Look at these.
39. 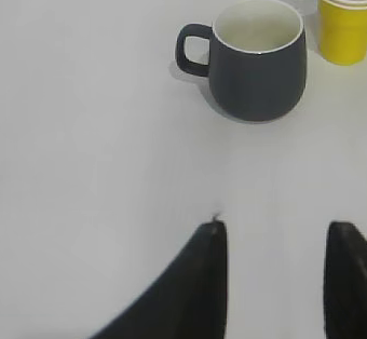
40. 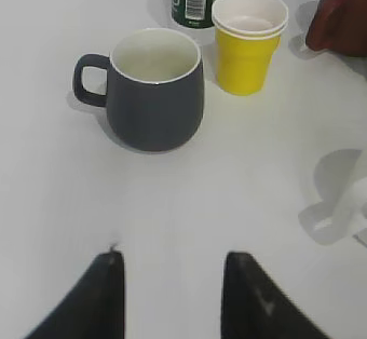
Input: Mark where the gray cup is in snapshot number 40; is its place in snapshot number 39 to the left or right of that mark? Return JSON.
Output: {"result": "right"}
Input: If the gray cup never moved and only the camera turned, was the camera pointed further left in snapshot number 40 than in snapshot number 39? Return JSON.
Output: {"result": "no"}
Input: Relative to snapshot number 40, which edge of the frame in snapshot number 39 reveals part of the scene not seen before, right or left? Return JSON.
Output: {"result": "left"}
